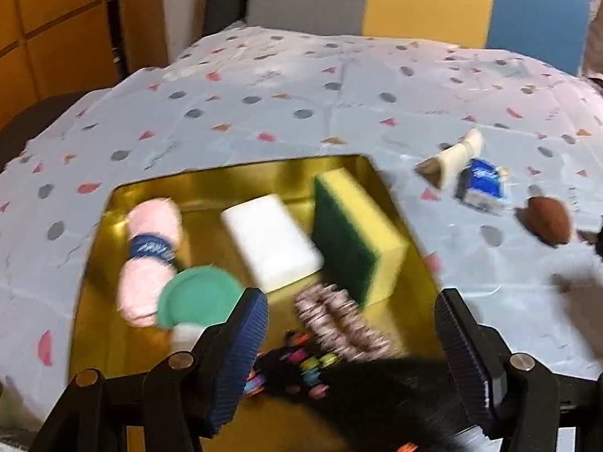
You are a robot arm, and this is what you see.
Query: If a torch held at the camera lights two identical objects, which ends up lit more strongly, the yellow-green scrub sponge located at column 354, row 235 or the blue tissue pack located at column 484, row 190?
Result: The yellow-green scrub sponge
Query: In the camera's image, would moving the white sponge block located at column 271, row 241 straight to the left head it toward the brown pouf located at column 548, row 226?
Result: No
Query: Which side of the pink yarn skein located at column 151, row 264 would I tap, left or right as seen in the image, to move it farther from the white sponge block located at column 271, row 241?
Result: Right
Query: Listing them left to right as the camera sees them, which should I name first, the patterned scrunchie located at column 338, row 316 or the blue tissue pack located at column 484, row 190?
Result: The patterned scrunchie
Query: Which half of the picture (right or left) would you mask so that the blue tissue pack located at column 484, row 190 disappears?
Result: Right
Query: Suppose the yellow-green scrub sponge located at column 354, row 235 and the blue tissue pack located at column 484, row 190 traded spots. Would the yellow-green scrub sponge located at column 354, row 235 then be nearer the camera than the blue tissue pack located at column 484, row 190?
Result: No
